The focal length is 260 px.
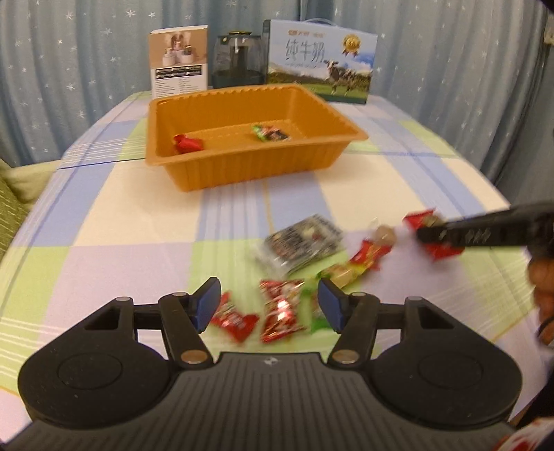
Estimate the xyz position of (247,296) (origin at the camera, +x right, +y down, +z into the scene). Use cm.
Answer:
(-1.9, 6.4, 20.9)

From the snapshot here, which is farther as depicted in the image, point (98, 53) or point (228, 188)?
point (98, 53)

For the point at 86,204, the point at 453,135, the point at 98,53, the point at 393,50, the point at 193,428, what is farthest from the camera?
the point at 453,135

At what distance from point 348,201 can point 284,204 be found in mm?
83

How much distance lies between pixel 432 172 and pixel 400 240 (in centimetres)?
21.7

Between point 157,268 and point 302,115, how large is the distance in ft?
1.144

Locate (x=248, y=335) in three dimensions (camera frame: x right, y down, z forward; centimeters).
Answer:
(-1.7, 8.6, 17.9)

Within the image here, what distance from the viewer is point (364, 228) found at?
0.911 ft

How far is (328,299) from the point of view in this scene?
11.0cm

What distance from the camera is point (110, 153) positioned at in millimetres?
364

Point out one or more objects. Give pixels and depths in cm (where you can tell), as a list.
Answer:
- grey-black packet (301, 243): 22.7 cm
- dark glass jar (239, 59)
- green-black candy (272, 134): 37.7 cm
- orange tray (242, 167): 29.6 cm
- red foil candy (280, 311): 18.5 cm
- small white box (180, 61): 48.2 cm

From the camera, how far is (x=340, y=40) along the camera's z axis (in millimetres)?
499

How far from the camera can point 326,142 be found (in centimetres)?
29.2

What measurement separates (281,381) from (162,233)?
9.13 inches

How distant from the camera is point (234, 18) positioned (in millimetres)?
635

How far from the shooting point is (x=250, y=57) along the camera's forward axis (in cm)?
51.1

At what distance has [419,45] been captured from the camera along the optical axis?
0.653 meters

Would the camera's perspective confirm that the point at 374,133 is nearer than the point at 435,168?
No
